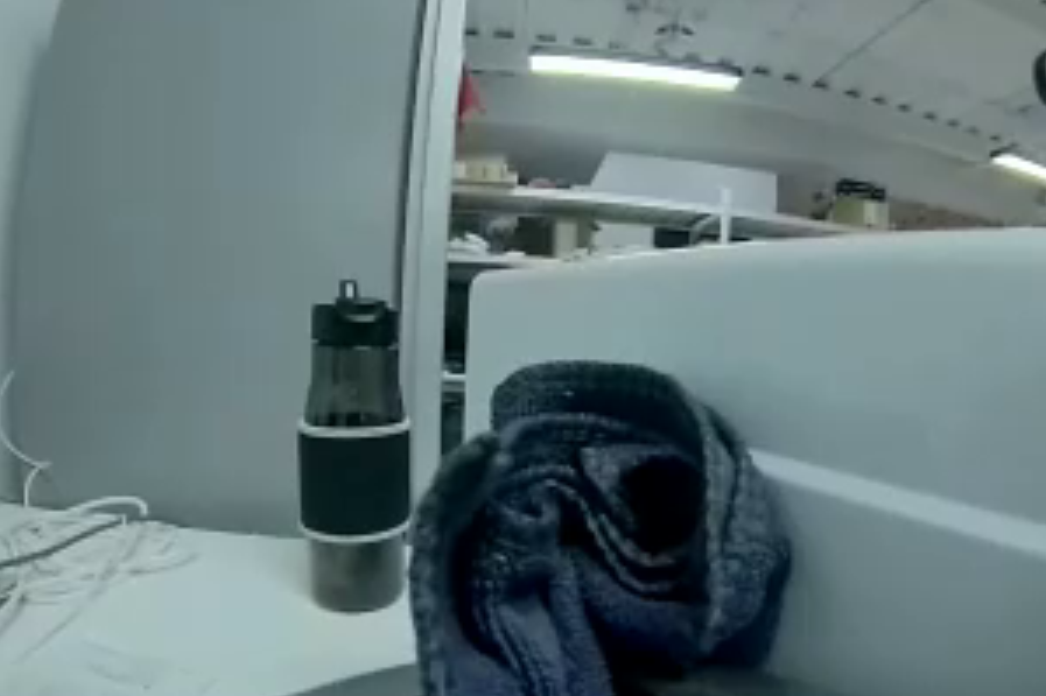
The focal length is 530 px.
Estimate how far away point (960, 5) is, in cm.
181.3
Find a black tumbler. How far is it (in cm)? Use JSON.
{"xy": [358, 421], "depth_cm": 39.6}
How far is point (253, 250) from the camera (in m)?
0.56
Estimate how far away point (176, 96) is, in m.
0.50
